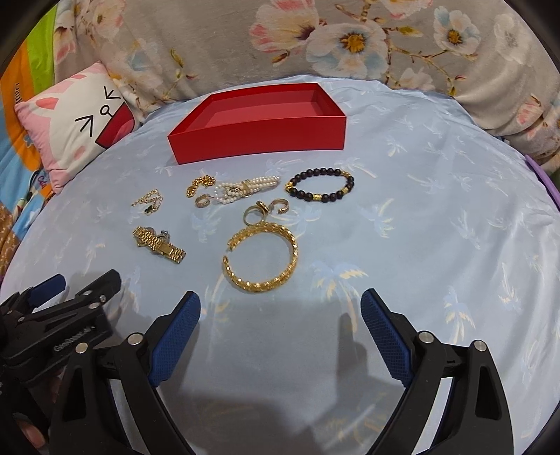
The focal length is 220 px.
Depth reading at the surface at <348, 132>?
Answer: Around 30.8 cm.
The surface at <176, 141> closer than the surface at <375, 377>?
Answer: No.
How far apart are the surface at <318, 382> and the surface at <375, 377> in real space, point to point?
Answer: Around 3.5 cm.
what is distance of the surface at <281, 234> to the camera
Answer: Around 17.9 cm.
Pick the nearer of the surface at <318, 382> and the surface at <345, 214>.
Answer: The surface at <318, 382>.
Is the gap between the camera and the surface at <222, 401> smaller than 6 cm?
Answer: No.
